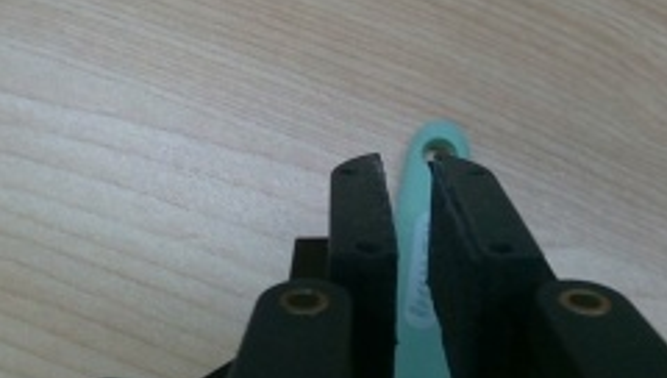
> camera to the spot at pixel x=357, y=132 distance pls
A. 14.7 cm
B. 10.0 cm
A.
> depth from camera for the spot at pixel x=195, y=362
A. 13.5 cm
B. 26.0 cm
A.
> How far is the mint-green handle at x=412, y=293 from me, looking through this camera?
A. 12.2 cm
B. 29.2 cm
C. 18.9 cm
A.
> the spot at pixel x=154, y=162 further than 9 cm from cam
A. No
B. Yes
B.
